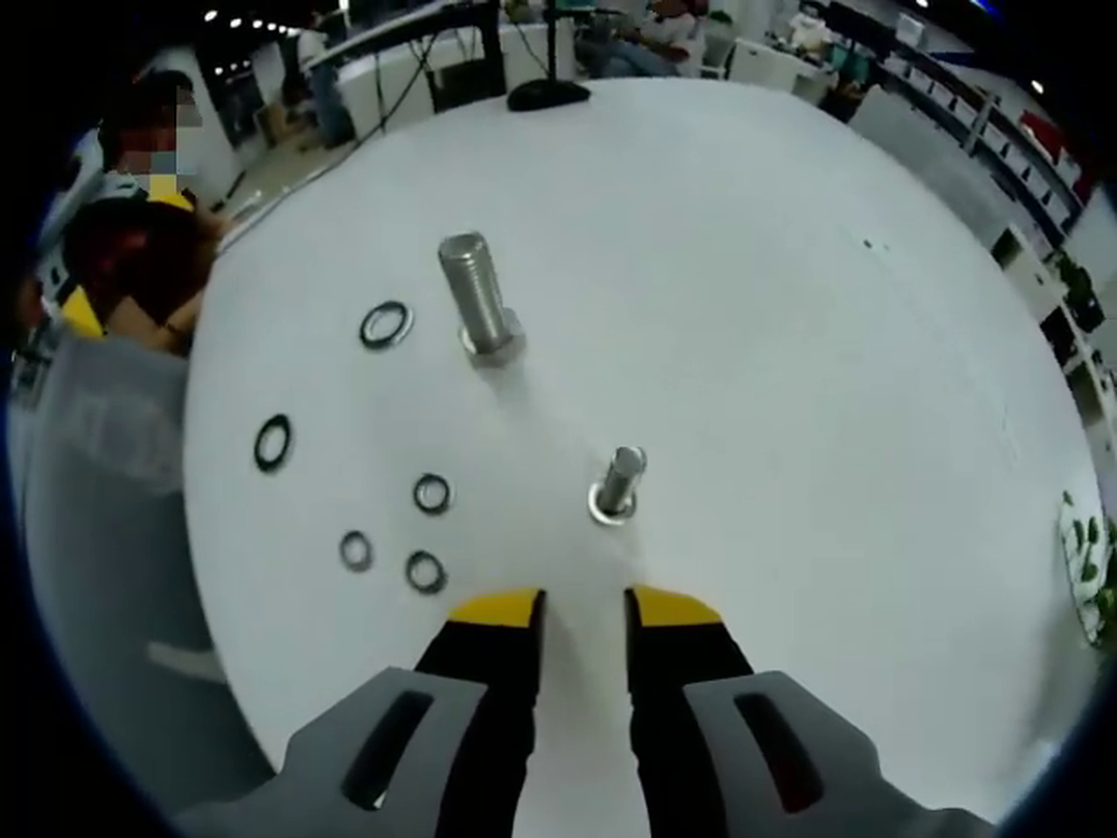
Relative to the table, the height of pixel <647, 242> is 0.0cm.
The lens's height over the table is 15.1cm.
